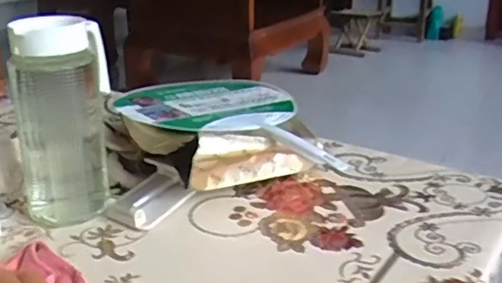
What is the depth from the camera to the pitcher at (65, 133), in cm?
58.4
